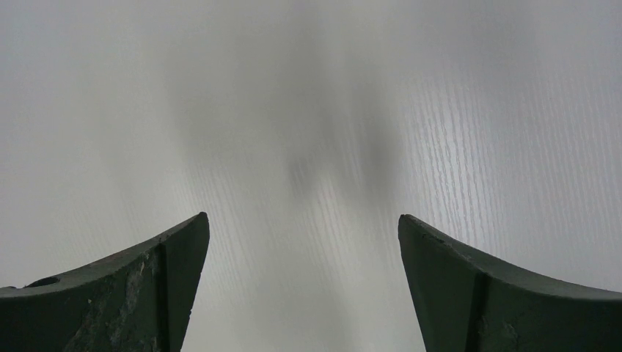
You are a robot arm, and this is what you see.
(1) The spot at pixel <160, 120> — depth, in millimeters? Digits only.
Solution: 252
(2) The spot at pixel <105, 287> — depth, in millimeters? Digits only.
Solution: 73
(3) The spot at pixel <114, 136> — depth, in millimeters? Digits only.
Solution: 262
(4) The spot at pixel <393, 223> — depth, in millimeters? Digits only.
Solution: 232
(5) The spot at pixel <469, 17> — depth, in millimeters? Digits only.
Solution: 200
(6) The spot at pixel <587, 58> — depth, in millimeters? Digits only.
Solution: 192
